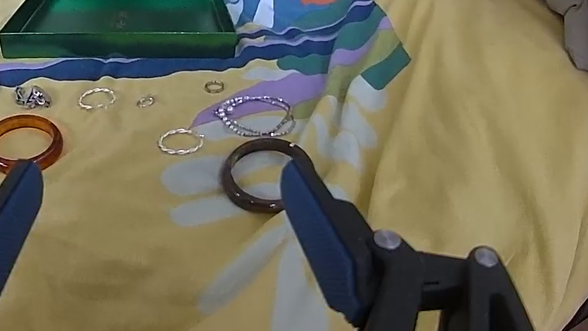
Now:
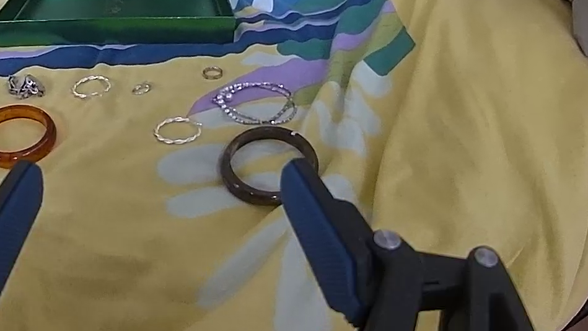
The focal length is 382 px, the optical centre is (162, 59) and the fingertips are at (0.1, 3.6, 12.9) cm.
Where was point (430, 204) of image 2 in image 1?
[423, 212]
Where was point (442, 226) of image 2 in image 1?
[434, 234]
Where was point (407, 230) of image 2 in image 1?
[405, 232]
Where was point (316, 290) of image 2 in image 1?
[315, 291]
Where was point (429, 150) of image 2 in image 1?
[423, 162]
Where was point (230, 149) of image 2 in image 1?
[231, 159]
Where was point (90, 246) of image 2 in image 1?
[95, 252]
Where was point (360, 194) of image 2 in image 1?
[355, 204]
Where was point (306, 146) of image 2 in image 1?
[304, 156]
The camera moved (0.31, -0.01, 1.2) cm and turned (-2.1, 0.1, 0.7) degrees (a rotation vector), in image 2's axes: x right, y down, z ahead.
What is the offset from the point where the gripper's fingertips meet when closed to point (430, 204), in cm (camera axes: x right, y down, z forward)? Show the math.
Same point in image 1: (423, 212)
Lens distortion: too large to triangulate
Depth ≈ 19.2 cm
Right of the camera ≈ 17.7 cm
Down from the camera ≈ 9.6 cm
From the fingertips = (right, down, depth) - fingertips = (17.7, 9.6, 19.2) - (0.1, 3.6, 12.9) = (17.6, 6.0, 6.3) cm
Would the fingertips close on that exact spot? no
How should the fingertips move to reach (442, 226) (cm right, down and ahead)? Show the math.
Same point in image 1: (434, 234)
Lens distortion: too large to triangulate
Depth ≈ 17.5 cm
Right of the camera ≈ 17.7 cm
Down from the camera ≈ 10.6 cm
From the fingertips = (right, down, depth) - fingertips = (17.7, 10.6, 17.5) - (0.1, 3.6, 12.9) = (17.6, 7.0, 4.6) cm
Would the fingertips close on that exact spot? no
